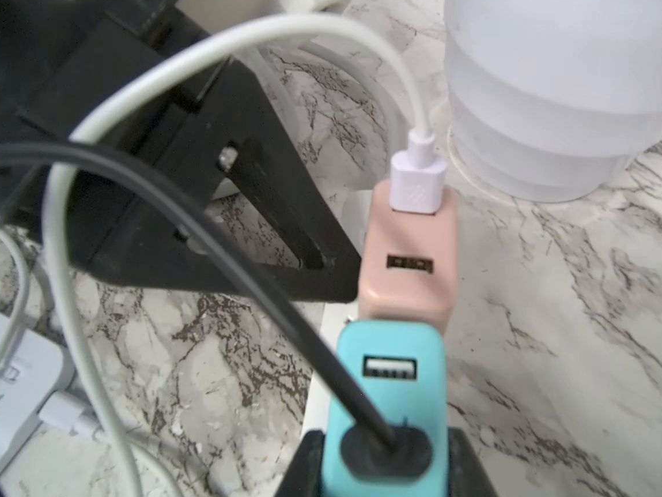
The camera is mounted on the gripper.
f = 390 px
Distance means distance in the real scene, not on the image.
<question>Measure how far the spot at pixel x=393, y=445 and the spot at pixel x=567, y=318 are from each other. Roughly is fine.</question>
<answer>approx. 127 millimeters</answer>
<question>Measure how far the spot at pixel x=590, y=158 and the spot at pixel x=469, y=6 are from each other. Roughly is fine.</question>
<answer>approx. 78 millimeters</answer>
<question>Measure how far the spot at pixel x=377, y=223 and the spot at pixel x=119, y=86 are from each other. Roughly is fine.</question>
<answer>approx. 65 millimeters</answer>
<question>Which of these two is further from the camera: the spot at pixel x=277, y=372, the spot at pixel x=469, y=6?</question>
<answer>the spot at pixel x=277, y=372</answer>
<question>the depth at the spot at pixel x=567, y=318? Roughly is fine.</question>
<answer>approx. 160 millimeters</answer>
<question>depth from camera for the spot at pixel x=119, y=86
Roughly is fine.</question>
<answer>approx. 88 millimeters</answer>
